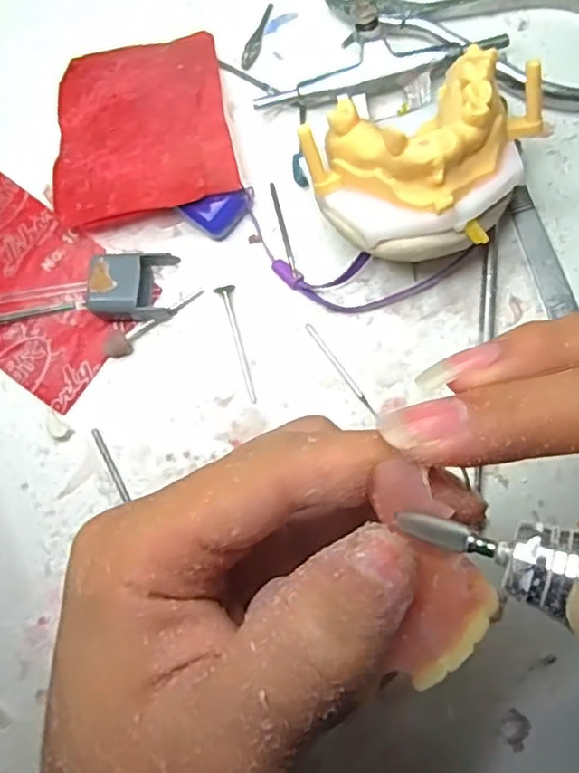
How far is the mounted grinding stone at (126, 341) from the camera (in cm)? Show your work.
Edges: (104, 350), (203, 292)
Actual span ≈ 4.3 cm
Apparent span = √((203 - 104)² + (350 - 292)²) = 115 px
Focal length ≈ 670 px
Distance from the camera = focal length × actual span / apparent span = 670 × 4.3 / 115 = 25.1 cm
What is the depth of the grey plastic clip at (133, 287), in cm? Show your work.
Edges: (89, 263), (179, 262)
Actual span ≈ 3.3 cm
Apparent span = √((179 - 89)² + (263 - 262)²) = 90 px
Distance from the camera = focal length × actual span / apparent span = 670 × 3.3 / 90 = 24.6 cm
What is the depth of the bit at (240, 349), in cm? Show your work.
Edges: (217, 287), (256, 404)
Actual span ≈ 4.6 cm
Apparent span = √((256 - 217)² + (404 - 287)²) = 123 px
Distance from the camera = focal length × actual span / apparent span = 670 × 4.6 / 123 = 25.1 cm
